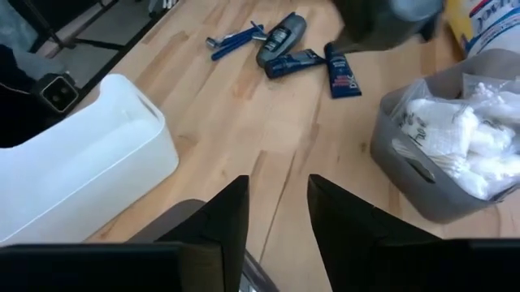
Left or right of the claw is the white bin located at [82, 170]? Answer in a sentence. Compared with the jaws, the white bin located at [82, 170] is off to the left.
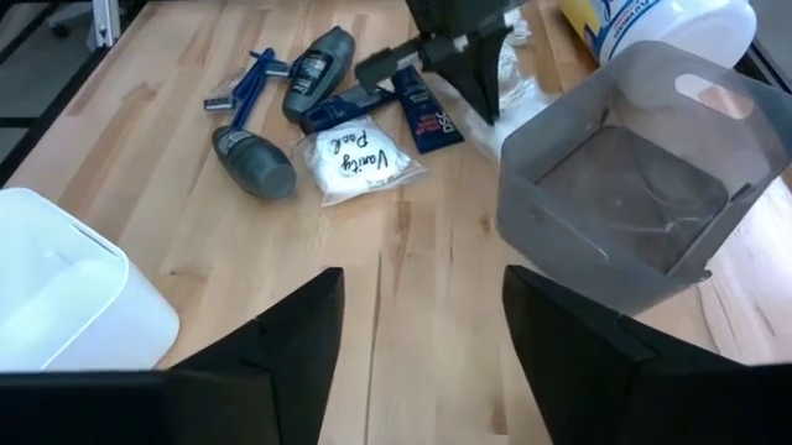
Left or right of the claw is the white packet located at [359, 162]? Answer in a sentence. Compared with the jaws, the white packet located at [359, 162] is off to the left.
